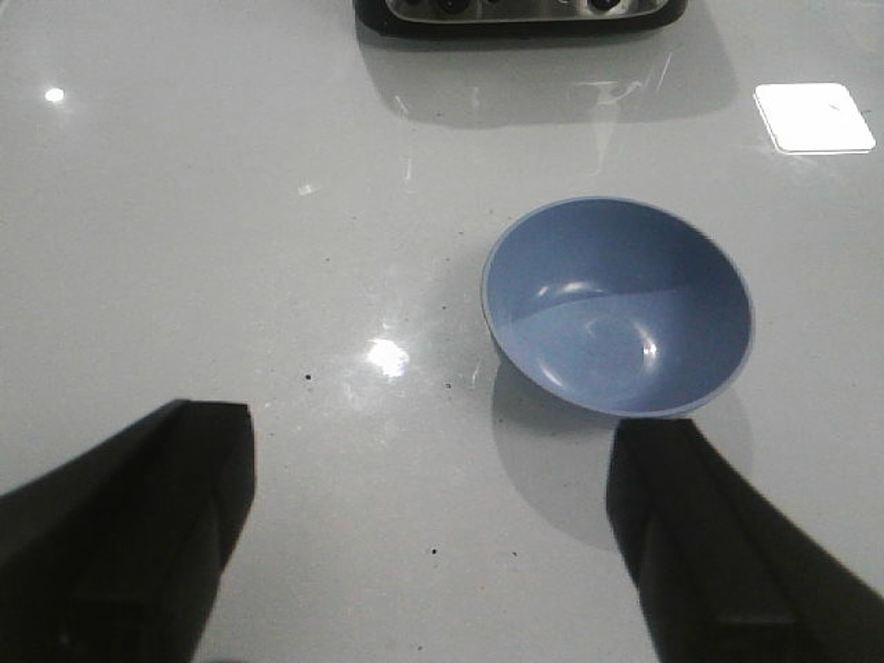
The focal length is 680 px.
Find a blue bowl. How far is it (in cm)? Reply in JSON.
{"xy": [618, 307], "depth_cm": 39.6}
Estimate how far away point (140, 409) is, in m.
0.364
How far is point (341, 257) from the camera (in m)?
0.425
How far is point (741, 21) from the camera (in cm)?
57.4
